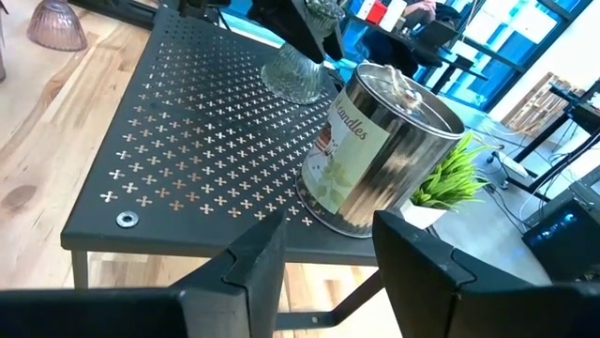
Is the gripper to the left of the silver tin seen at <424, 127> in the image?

Yes

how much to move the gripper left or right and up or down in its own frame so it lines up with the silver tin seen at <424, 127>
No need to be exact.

Right: 0.05m / up: 0.02m

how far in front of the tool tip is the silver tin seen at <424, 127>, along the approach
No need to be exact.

~0.06m

